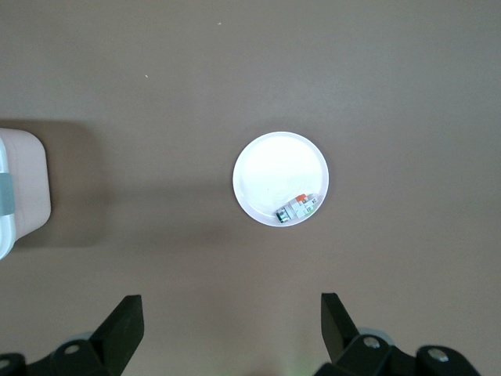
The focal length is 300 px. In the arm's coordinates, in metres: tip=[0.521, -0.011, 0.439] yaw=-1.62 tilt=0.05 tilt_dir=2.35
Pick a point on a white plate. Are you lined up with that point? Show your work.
White plate: pixel (280, 166)
Going straight down, the gripper lands at: (252, 184)
Gap right in the image ≈ 0.055 m
Gap up in the image ≈ 0.035 m
Image right, in the arm's axes = (cos(yaw), sin(yaw)) = (cos(-1.62), sin(-1.62)) = (-0.049, -0.999)
Image up, in the arm's axes = (-sin(yaw), cos(yaw)) = (0.999, -0.049)
Move = gap right × image right + gap up × image up = 0.055 × (-0.049, -0.999) + 0.035 × (0.999, -0.049) = (0.032, -0.057) m
Goal = tip + move = (0.521, -0.011) + (0.032, -0.057) = (0.553, -0.068) m
Distance to move = √(0.032² + (-0.057)²) = 0.065 m
Lined up (within 0.02 m)? 0.065 ≥ 0.02, so no
